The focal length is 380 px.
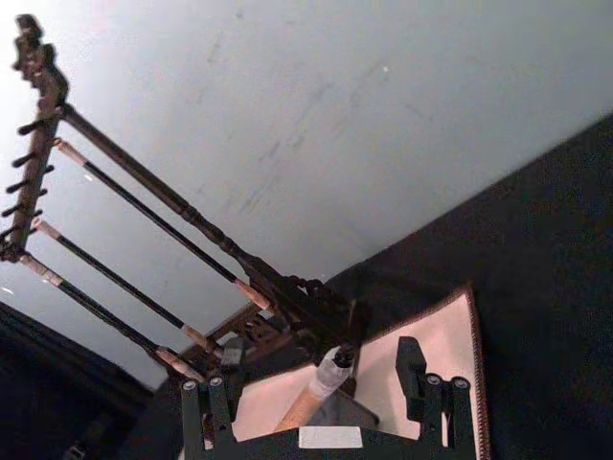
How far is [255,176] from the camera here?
18.27 inches

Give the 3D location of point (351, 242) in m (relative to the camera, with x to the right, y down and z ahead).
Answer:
(0.061, 0.016, 0.487)

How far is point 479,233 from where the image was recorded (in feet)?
1.083

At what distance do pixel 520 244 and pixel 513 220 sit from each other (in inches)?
1.28

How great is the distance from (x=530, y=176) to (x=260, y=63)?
270 millimetres

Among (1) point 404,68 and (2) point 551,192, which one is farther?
(1) point 404,68

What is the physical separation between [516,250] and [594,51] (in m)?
0.163

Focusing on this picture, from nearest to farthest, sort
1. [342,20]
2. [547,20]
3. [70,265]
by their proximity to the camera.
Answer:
[547,20] < [342,20] < [70,265]

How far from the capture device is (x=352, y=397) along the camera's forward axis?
324 mm

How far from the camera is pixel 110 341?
0.960 meters

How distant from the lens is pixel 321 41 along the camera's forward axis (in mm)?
339

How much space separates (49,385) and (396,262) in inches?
40.70

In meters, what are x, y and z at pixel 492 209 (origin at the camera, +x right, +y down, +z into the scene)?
(0.170, -0.019, 0.338)

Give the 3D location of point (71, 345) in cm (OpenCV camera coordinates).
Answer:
(-64.1, 31.7, 102.8)

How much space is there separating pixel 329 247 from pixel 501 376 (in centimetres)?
30.2

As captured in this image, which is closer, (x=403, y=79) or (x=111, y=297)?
(x=403, y=79)

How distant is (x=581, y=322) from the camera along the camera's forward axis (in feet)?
0.672

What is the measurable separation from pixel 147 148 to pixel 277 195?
18.1cm

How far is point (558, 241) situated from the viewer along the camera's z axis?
25.4cm

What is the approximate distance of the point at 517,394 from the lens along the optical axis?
0.673 feet

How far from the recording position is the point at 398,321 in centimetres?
33.5

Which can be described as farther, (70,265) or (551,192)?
(70,265)

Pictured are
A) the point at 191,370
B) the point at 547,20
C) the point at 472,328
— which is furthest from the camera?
the point at 191,370
